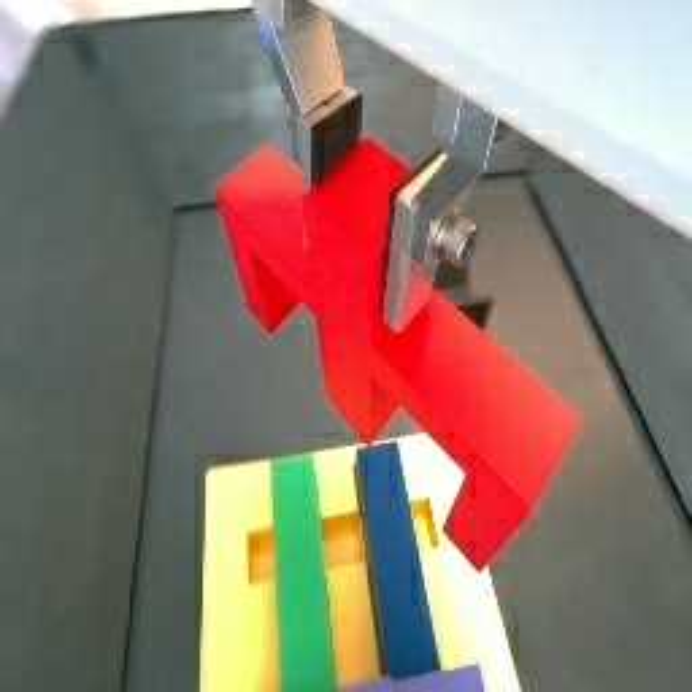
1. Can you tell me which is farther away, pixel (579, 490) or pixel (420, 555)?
pixel (579, 490)
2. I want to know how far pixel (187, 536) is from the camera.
40.8 centimetres
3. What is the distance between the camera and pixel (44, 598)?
32.7 centimetres
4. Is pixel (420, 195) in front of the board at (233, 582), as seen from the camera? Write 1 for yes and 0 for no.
1
